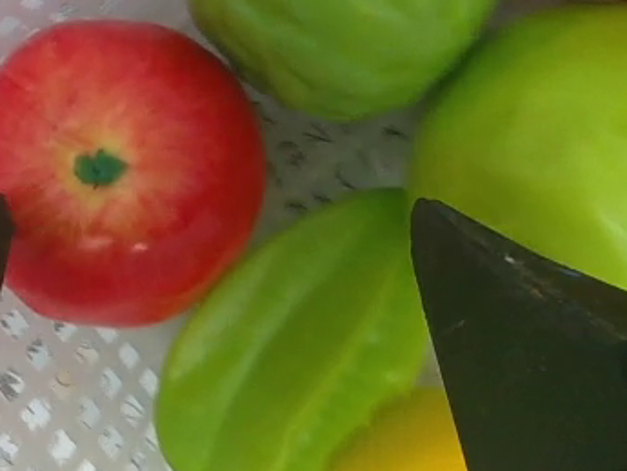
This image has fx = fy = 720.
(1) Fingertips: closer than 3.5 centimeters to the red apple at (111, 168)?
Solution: yes
